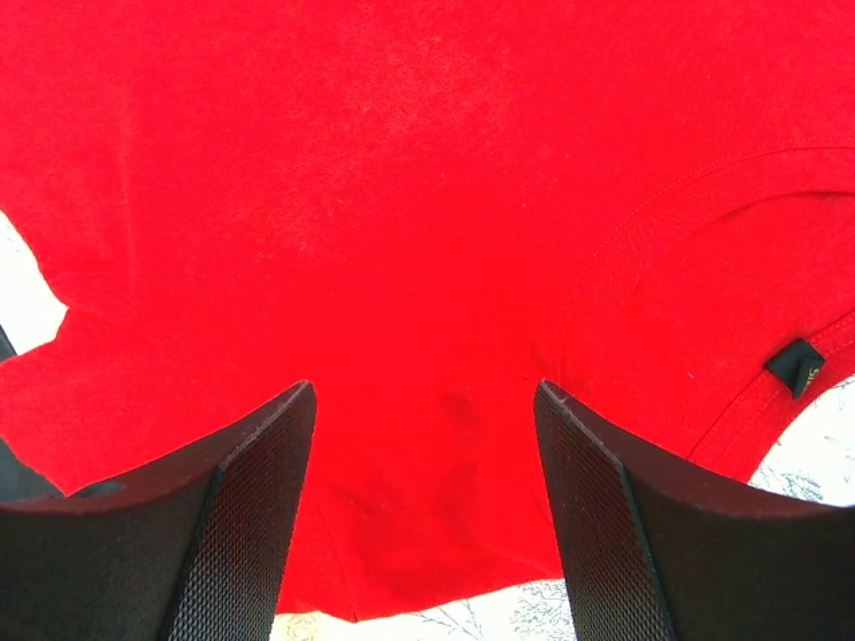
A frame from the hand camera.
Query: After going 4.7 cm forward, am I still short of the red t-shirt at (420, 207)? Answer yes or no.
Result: yes
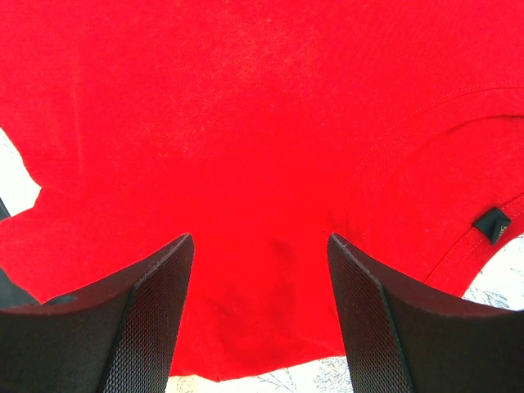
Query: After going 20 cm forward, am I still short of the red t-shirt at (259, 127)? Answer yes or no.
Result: no
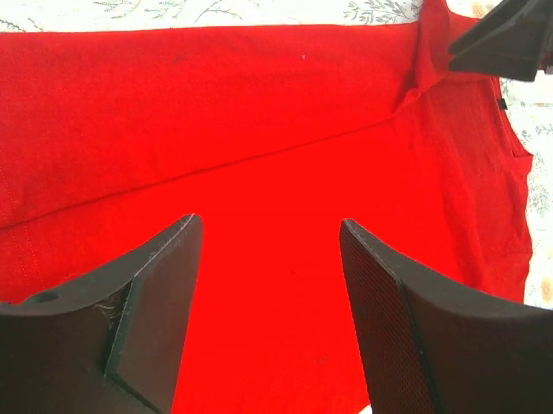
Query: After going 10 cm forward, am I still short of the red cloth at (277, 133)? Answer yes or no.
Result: yes
